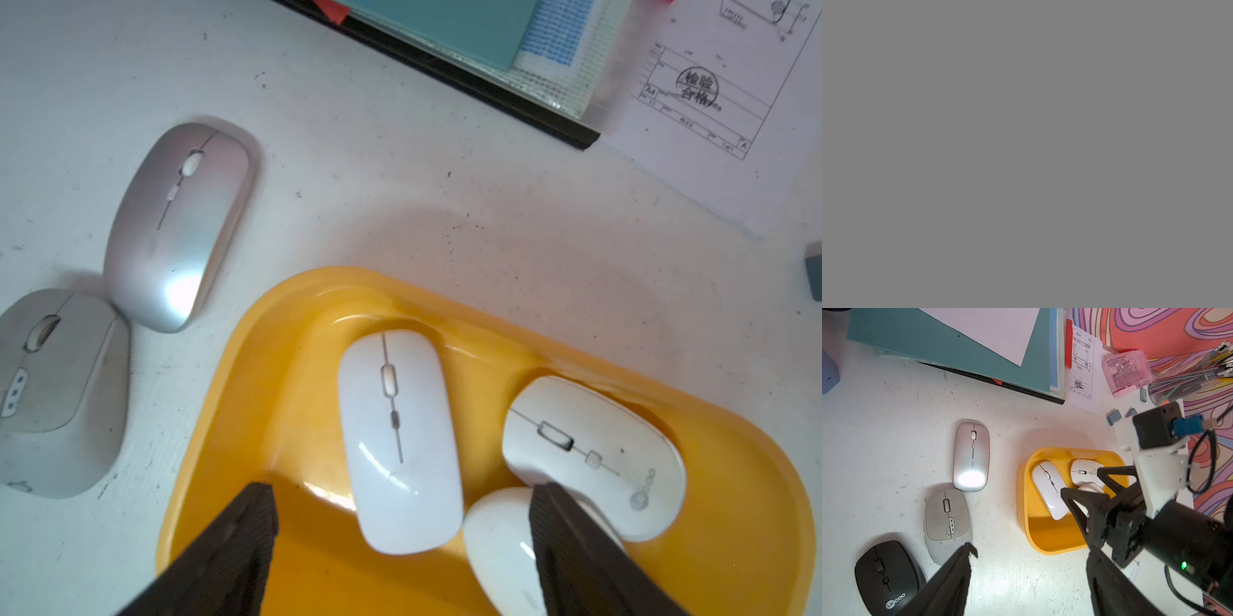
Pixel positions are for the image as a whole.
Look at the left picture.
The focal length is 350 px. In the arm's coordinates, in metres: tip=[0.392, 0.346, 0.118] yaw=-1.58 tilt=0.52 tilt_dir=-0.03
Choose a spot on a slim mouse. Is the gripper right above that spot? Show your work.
Slim mouse: pixel (397, 442)
Going straight down, the gripper lands at: (410, 422)
Offset right in the picture ≈ -0.007 m
Offset up in the picture ≈ -0.009 m
Picture right, in the arm's axes = (cos(yaw), sin(yaw)) = (cos(-1.58), sin(-1.58)) = (-0.009, -1.000)
Picture up, in the arm's axes = (-sin(yaw), cos(yaw)) = (1.000, -0.009)
Move = offset right × picture right + offset up × picture up = -0.007 × (-0.009, -1.000) + (-0.009) × (1.000, -0.009) = (-0.009, 0.007) m
Target = tip + move = (0.392, 0.346) + (-0.009, 0.007) = (0.383, 0.353) m
Length of the move = √((-0.009)² + 0.007²) = 0.011 m
Lined up (within 0.02 m)? 0.011 < 0.02, so yes
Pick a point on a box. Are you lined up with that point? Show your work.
Box: pixel (262, 373)
Going straight down, the gripper lands at: (410, 422)
Offset right in the picture ≈ -0.075 m
Offset up in the picture ≈ 0.023 m
Picture right, in the arm's axes = (cos(yaw), sin(yaw)) = (cos(-1.58), sin(-1.58)) = (-0.009, -1.000)
Picture up, in the arm's axes = (-sin(yaw), cos(yaw)) = (1.000, -0.009)
Move = offset right × picture right + offset up × picture up = -0.075 × (-0.009, -1.000) + 0.023 × (1.000, -0.009) = (0.024, 0.075) m
Target = tip + move = (0.392, 0.346) + (0.024, 0.075) = (0.416, 0.421) m
Length of the move = √(0.024² + 0.075²) = 0.079 m
Lined up (within 0.02 m)? 0.079 ≥ 0.02, so no
